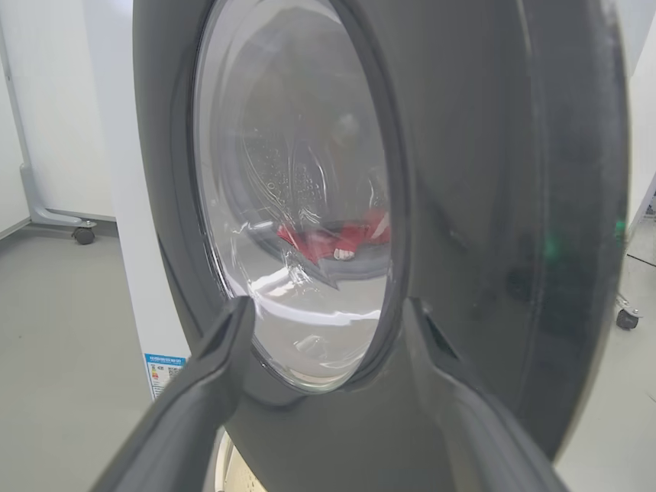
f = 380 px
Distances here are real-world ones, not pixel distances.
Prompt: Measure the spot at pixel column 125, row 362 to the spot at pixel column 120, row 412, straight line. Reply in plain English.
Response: Straight line: 0.123 m.

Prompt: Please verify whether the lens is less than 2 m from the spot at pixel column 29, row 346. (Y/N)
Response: Y

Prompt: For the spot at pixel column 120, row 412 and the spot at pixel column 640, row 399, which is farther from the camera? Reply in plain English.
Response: The spot at pixel column 640, row 399 is the farther one.

